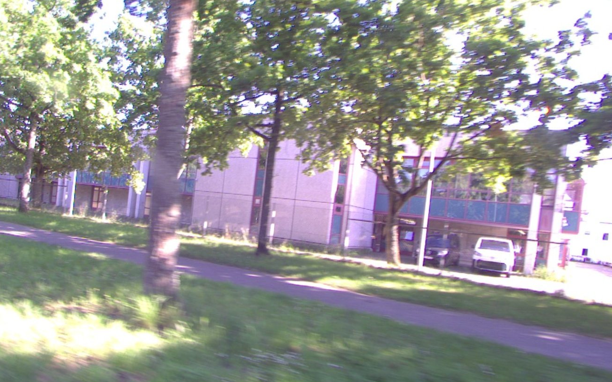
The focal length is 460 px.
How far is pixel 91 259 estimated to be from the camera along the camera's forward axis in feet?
29.2

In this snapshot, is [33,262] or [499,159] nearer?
[33,262]

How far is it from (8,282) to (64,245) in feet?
18.7

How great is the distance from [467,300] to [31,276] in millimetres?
8488

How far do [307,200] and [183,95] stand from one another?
23500 millimetres

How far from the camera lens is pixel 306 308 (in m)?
6.49

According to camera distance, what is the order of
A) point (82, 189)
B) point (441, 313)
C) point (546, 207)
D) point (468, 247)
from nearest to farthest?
point (441, 313)
point (546, 207)
point (468, 247)
point (82, 189)

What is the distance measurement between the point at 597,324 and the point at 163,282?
822 centimetres

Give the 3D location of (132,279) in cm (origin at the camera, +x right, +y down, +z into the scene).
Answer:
(-293, 144, 748)

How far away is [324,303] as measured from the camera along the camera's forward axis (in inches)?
310

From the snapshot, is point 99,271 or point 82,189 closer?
point 99,271

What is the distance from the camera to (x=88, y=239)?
1327cm

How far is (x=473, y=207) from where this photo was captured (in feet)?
96.1

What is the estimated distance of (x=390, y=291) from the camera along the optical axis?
994cm

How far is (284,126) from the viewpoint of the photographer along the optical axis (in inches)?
624

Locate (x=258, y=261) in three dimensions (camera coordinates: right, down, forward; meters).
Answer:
(-1.27, 1.81, 12.13)

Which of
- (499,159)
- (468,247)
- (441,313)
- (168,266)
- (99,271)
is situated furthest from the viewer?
(468,247)

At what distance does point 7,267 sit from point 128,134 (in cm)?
1868

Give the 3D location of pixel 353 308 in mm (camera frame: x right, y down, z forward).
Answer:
(803, 1936, 7873)

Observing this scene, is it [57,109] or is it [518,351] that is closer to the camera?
[518,351]

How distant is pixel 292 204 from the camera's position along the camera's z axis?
28.9 m

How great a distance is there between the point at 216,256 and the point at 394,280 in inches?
186

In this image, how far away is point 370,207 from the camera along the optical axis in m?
31.4
